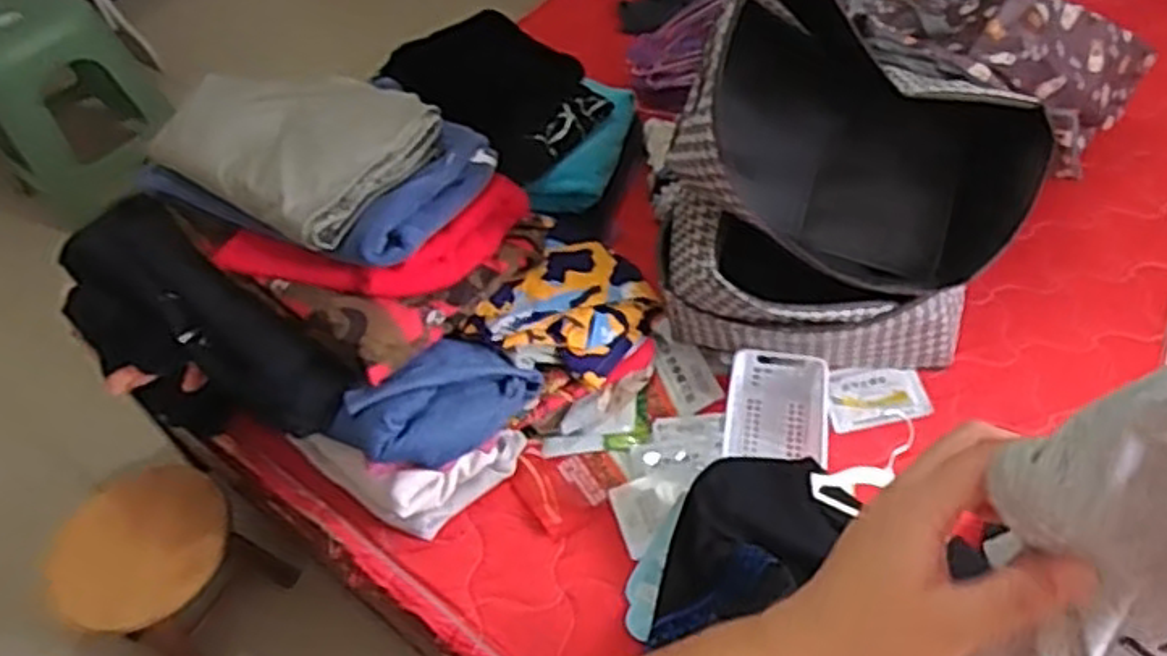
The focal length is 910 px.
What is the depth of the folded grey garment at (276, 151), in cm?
118.4
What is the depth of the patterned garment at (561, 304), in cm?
125.3
